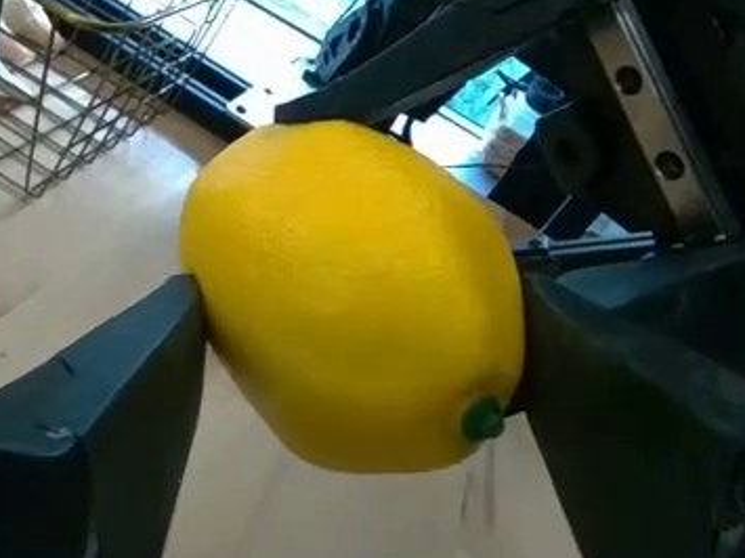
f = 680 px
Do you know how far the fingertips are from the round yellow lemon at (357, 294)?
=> Around 1.8 cm to the round yellow lemon at (357, 294).
